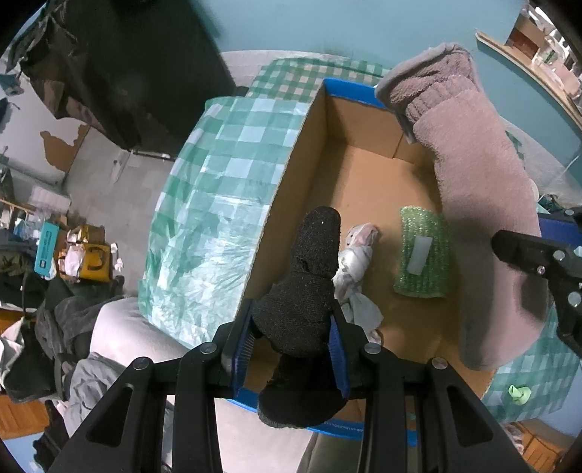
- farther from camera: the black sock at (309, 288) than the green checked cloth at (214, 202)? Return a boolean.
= False
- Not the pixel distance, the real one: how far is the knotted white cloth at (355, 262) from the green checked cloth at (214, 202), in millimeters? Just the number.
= 194
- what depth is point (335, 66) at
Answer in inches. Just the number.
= 27.7
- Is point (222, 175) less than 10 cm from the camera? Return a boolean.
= False
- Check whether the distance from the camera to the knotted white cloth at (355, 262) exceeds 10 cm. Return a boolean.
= True
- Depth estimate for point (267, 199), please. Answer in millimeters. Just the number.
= 283
